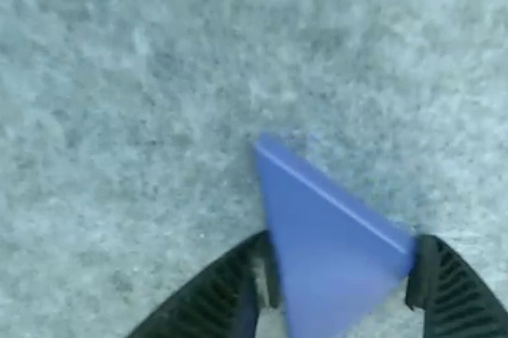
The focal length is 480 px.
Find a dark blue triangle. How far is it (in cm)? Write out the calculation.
Position in the image: (342, 256)
Endpoints: (277, 254), (403, 230)
Size in the image = √((403 - 277)² + (254 - 230)²) = 128 px
True size ≈ 2.9 cm
Distance = focal length · true size / size in the image = 480 · 2.9 / 128 = 10.9 cm
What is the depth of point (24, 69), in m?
0.105
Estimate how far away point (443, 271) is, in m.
0.104
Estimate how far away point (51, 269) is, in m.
0.123
